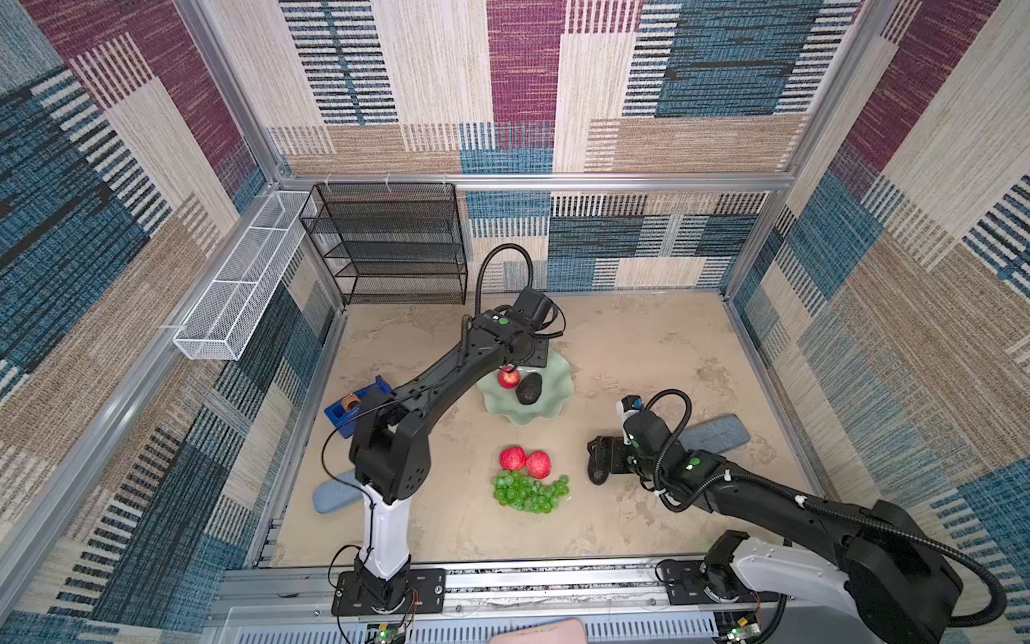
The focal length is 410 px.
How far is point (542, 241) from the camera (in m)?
1.133
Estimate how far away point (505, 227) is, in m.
1.101
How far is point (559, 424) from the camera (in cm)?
93.2
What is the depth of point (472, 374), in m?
0.589
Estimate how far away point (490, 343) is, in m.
0.608
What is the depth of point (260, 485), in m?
0.886
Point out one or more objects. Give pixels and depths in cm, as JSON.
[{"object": "green fake grape bunch", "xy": [516, 489], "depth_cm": 82.7}, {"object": "black mesh shelf rack", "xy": [384, 242], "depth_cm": 113.1}]
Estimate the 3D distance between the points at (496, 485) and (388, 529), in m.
0.302
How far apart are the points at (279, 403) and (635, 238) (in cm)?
100.4
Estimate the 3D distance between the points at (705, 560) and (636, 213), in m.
0.801
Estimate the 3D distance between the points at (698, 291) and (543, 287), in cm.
48.4
